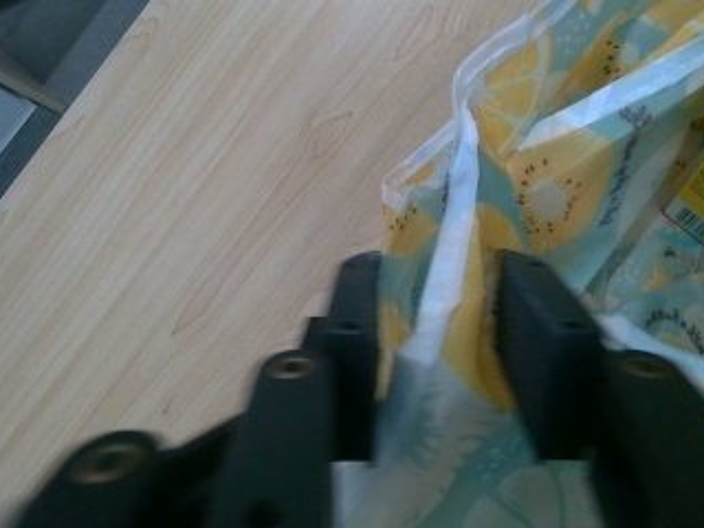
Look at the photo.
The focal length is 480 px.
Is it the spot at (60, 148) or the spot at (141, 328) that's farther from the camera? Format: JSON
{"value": "spot at (60, 148)"}
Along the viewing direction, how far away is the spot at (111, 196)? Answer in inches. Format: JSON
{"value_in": 12.4}
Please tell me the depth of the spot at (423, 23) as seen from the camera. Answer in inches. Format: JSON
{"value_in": 10.1}
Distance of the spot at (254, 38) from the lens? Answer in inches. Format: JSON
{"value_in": 11.8}
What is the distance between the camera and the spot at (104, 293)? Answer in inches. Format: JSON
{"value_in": 11.8}
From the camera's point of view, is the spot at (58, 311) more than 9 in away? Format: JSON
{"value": true}
